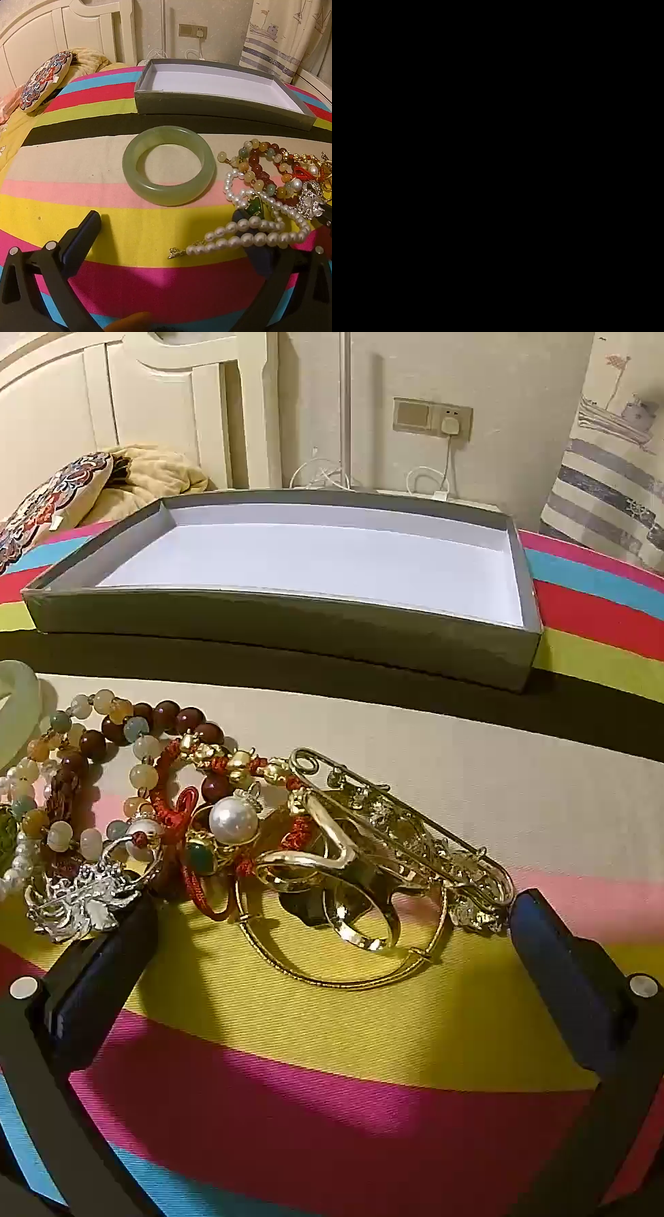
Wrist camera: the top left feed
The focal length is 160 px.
In the depth comparison of the grey box at (221, 100) and pixel (208, 282), the closer one is pixel (208, 282).
In this photo, of the patterned round cushion at (44, 82) and pixel (191, 192), the more distant one is the patterned round cushion at (44, 82).
The distance from the camera to pixel (287, 209) is 100 mm.
The vector from the patterned round cushion at (44, 82) to the grey box at (221, 100) has a length of 720 mm.
The camera is separated from pixel (213, 139) by 166 mm.
